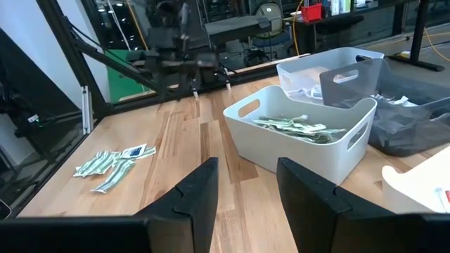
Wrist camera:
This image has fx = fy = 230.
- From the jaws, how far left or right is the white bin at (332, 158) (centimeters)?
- The horizontal offset in the image from the tool tip to the white bin at (332, 158) is 10.8cm to the right.
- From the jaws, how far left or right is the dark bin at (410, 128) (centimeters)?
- The horizontal offset in the image from the tool tip to the dark bin at (410, 128) is 24.2cm to the right.
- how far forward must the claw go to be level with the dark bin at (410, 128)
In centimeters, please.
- For the fingertips to be even with the dark bin at (410, 128), the arm must advance 19.9cm.
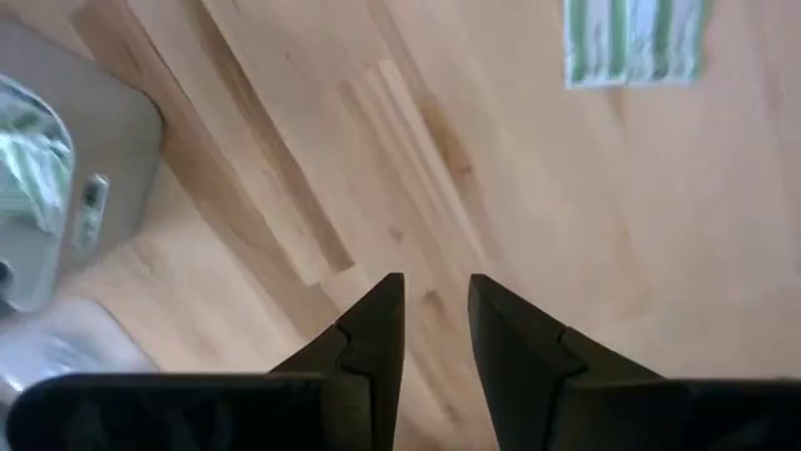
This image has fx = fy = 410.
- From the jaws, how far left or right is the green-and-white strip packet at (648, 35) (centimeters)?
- The horizontal offset in the image from the tool tip to the green-and-white strip packet at (648, 35) is 12.2cm to the right.
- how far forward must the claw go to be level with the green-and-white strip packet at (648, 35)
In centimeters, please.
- For the fingertips to be even with the green-and-white strip packet at (648, 35), the arm must advance 14.4cm.
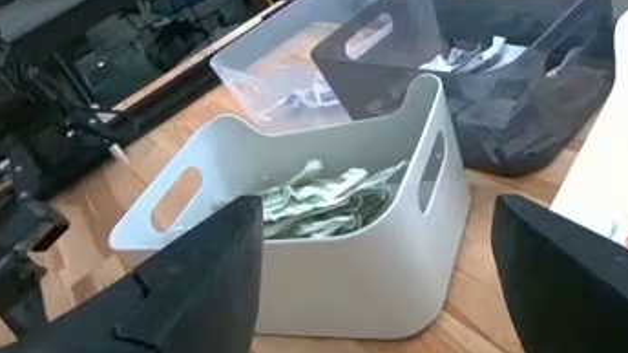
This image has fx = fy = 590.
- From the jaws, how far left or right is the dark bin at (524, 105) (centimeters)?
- The horizontal offset in the image from the tool tip to the dark bin at (524, 105) is 11.2cm to the right.
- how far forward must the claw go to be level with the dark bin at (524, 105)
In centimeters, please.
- For the fingertips to be even with the dark bin at (524, 105), the arm must advance 25.6cm.
